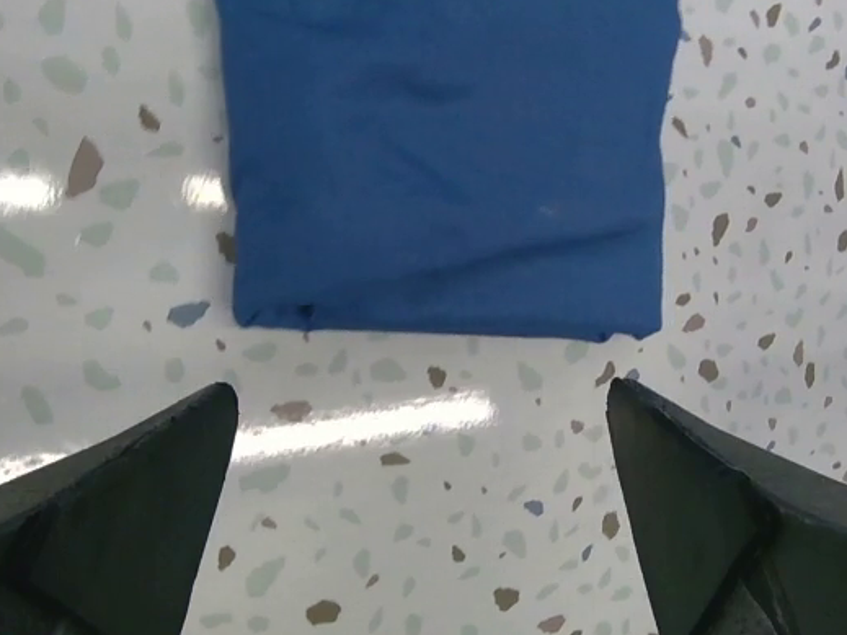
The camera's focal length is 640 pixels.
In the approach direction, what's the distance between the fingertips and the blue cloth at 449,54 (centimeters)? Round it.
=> 19
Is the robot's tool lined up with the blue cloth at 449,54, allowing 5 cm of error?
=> Yes
